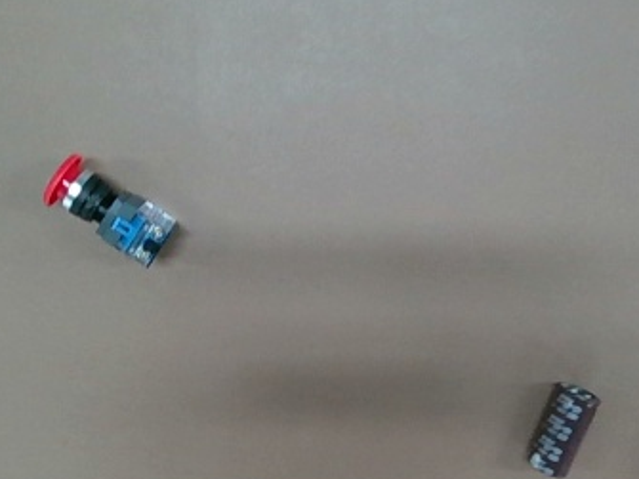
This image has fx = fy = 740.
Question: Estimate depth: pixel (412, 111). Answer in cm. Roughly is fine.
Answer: 49cm

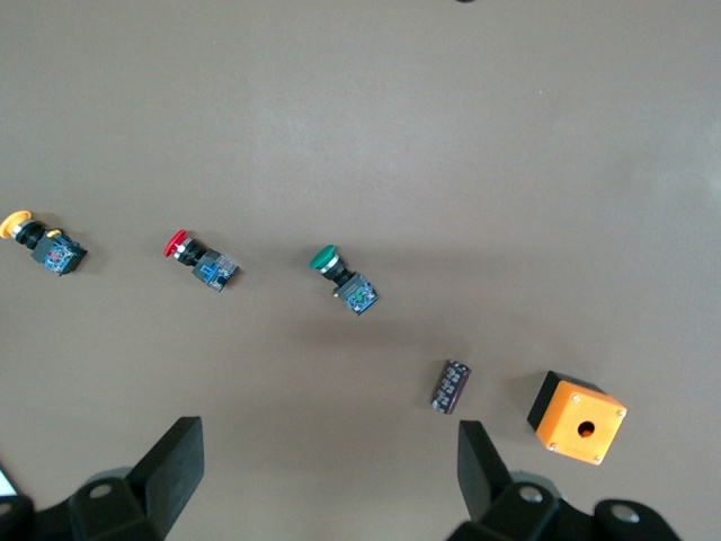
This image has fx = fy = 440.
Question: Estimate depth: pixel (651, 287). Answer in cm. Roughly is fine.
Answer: 54cm

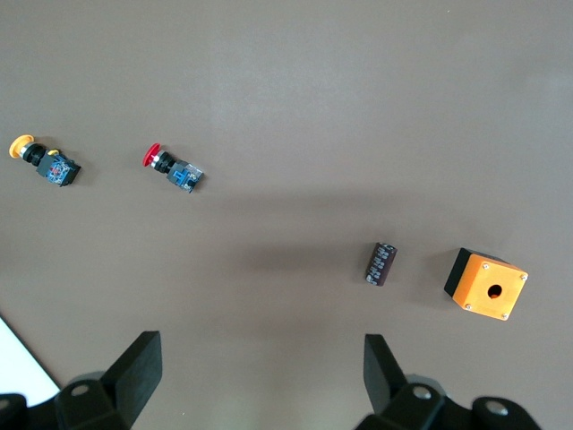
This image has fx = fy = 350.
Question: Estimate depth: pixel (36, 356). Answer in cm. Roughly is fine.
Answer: 58cm

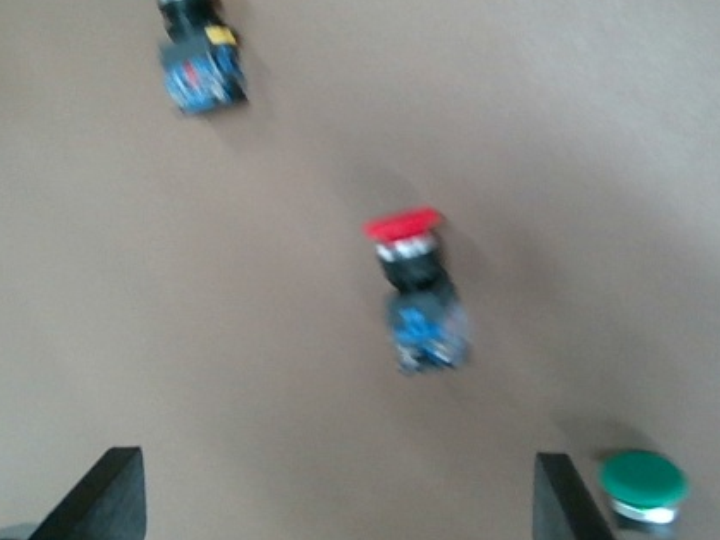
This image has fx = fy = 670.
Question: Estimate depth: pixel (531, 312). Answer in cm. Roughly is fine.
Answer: 34cm

